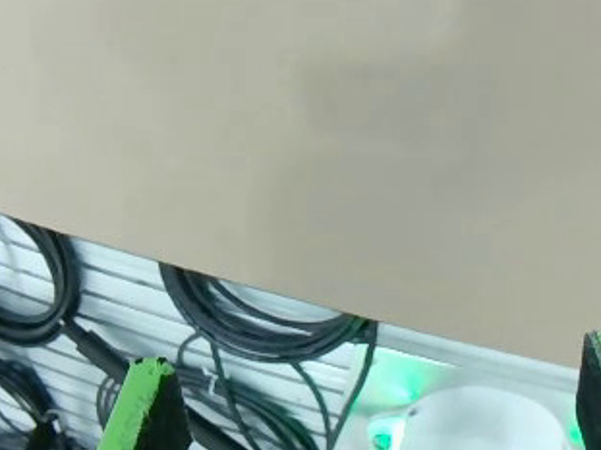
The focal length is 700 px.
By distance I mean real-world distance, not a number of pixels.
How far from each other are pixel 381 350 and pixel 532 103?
1.022ft

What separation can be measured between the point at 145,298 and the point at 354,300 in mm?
295

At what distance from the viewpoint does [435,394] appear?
52.5 cm

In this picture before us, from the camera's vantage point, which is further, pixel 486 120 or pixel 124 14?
pixel 124 14

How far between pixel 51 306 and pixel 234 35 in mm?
425

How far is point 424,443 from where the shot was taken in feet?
1.651

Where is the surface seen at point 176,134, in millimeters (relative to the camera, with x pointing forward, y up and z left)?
(314, 41, 56)

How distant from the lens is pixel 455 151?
0.280 m

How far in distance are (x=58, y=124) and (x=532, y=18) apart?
22.5cm

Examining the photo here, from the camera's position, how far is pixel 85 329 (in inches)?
24.73

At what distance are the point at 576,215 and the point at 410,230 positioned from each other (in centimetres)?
7.3

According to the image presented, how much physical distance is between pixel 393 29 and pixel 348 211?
85mm

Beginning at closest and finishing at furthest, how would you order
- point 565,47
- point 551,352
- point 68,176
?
1. point 565,47
2. point 551,352
3. point 68,176

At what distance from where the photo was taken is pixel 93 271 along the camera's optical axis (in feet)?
1.925

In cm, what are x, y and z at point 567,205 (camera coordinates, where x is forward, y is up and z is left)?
(27.7, 0.8, -11.1)

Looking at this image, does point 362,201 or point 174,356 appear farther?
point 174,356

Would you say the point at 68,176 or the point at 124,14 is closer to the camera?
the point at 124,14

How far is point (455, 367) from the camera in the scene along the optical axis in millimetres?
521

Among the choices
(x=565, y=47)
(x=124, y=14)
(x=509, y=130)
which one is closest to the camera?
(x=565, y=47)

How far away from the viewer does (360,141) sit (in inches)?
11.42

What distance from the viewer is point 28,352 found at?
674 millimetres

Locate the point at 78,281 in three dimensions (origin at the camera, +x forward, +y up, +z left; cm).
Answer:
(59.3, -4.9, 19.5)

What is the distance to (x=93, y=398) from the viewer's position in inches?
26.79
